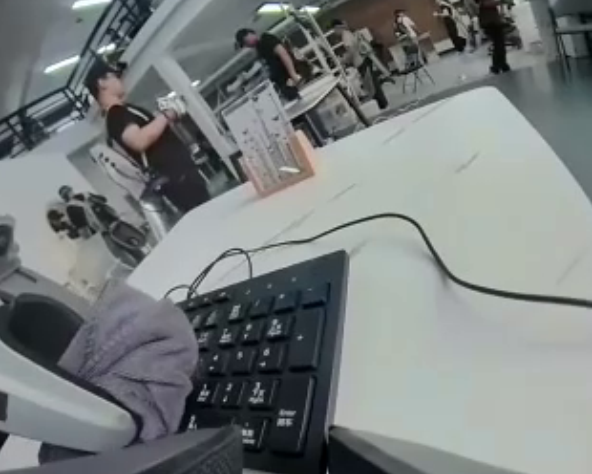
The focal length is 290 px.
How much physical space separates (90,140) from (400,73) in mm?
5464

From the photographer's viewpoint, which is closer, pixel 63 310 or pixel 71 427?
pixel 71 427

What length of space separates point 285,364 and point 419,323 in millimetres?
70

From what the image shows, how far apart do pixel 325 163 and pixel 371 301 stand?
0.294 metres

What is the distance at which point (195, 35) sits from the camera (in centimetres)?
380.7

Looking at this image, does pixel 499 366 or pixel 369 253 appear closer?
pixel 499 366

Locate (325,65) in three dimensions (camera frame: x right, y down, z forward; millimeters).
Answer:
(372, -2115, 3386)

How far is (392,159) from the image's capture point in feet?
1.028

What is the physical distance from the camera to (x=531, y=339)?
3.80 inches

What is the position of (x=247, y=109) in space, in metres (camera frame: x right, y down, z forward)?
(-0.069, -0.186, 0.407)

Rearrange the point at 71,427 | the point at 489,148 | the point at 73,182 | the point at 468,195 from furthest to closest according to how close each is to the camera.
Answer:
1. the point at 73,182
2. the point at 489,148
3. the point at 468,195
4. the point at 71,427

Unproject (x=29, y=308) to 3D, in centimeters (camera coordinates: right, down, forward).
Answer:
(-14.3, 3.3, 11.6)

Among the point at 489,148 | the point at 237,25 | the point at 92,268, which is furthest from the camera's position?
the point at 237,25

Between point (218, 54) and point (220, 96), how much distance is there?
3.085ft

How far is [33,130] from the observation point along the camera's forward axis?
3.673 meters

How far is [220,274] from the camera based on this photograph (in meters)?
0.311

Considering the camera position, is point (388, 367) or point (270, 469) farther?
point (388, 367)

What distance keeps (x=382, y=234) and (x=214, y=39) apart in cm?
539.2

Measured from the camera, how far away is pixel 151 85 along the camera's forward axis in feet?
13.945

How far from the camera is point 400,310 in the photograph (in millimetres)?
147

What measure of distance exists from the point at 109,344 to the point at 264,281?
0.107 meters

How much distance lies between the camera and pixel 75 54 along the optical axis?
156.29 inches

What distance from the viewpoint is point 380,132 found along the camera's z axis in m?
0.410
